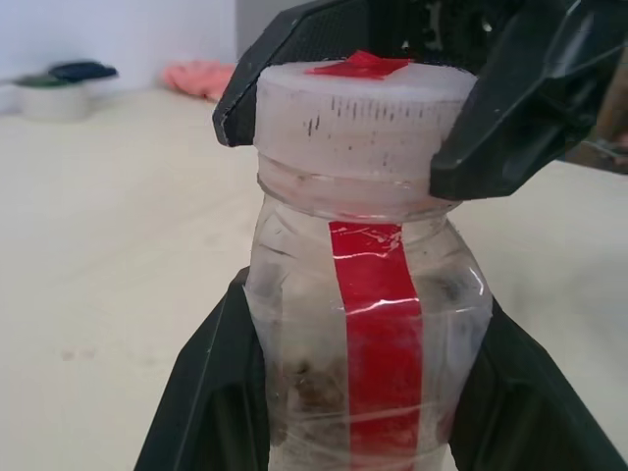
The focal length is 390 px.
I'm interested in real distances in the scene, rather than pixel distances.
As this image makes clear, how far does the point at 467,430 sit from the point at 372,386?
0.020 m

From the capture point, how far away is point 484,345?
0.063 m

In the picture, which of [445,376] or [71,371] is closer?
[445,376]

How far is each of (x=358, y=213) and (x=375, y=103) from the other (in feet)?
0.055

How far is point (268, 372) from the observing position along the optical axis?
0.215 ft

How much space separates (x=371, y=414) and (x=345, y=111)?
1.89 inches

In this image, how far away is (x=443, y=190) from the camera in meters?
0.056

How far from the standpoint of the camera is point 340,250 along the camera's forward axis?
0.062 meters

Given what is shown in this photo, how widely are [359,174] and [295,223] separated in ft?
0.046

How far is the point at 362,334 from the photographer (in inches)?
2.29

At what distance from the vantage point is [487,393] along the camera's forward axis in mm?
61

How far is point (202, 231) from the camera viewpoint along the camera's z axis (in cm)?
33.1

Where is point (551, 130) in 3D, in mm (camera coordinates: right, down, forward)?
(38, -17, 62)

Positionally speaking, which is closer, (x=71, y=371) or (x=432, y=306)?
(x=432, y=306)

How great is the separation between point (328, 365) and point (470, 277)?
2.8cm

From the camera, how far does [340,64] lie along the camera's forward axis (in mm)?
66

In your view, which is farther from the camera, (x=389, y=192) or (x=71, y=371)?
(x=71, y=371)

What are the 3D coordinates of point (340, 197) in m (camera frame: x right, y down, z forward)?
(0.004, -0.006, 0.061)

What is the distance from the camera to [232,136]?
74 mm

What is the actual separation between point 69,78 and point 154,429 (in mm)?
602

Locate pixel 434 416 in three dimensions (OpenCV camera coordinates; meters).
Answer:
(0.020, 0.030, 0.065)
